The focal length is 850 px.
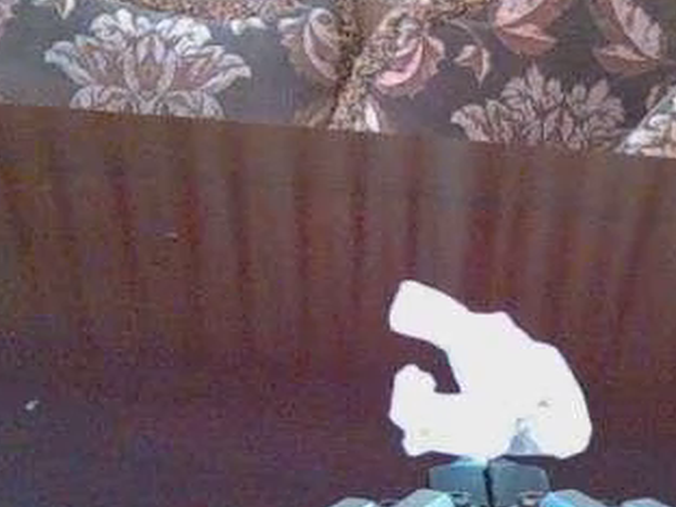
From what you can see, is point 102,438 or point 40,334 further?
point 40,334

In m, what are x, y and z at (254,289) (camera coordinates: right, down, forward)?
(-0.029, 0.013, 0.305)

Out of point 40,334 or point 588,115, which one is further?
point 588,115

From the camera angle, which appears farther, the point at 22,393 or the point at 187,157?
the point at 187,157

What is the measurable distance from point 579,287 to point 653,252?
0.04m

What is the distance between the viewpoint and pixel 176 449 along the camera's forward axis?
9.37 inches

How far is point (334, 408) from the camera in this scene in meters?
0.25

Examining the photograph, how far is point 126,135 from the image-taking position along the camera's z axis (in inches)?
17.00

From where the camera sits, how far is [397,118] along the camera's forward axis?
4.328ft

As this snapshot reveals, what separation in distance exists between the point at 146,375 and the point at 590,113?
110.9 centimetres

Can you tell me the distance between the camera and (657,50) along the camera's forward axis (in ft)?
3.98

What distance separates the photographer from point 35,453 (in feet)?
0.78

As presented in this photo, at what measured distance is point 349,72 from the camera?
56.57 inches

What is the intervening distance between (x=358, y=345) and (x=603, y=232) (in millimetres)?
130

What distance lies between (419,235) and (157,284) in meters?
0.10

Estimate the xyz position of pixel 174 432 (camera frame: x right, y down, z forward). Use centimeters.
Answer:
(-4.5, 5.0, 24.4)

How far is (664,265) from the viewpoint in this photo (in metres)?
0.32

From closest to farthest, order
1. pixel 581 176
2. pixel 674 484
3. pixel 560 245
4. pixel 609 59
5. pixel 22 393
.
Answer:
1. pixel 674 484
2. pixel 22 393
3. pixel 560 245
4. pixel 581 176
5. pixel 609 59

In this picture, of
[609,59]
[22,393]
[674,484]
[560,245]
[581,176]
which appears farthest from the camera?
[609,59]

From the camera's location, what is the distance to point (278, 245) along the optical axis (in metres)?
0.33

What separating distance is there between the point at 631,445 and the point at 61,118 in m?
0.34

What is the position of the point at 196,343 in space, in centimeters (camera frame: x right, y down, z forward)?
(-4.5, 2.9, 27.9)

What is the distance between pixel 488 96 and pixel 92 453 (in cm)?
112.2
